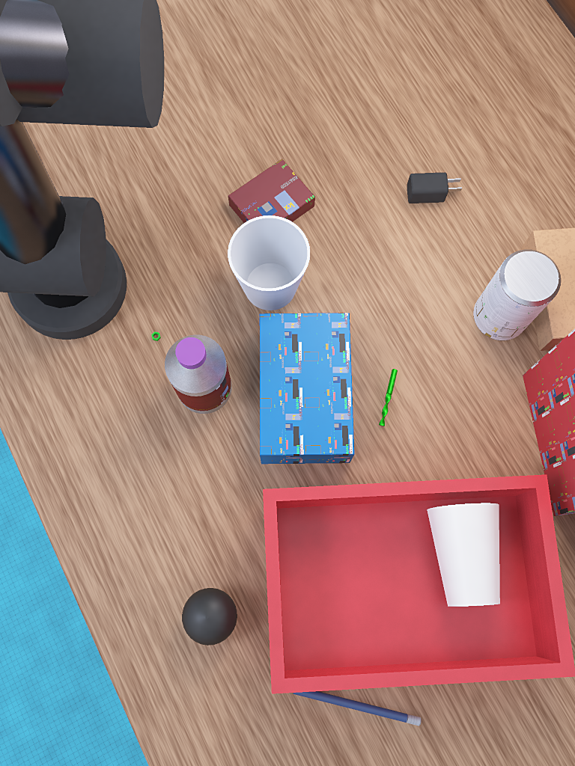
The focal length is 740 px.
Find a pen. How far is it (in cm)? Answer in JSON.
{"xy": [361, 707], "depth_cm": 78.5}
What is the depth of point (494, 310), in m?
0.839
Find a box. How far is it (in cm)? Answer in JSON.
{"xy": [272, 195], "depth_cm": 92.5}
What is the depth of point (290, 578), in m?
0.825
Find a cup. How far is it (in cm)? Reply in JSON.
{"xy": [269, 260], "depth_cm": 92.0}
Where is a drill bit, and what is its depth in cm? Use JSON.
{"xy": [388, 395], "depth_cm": 88.0}
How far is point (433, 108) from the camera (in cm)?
99.0
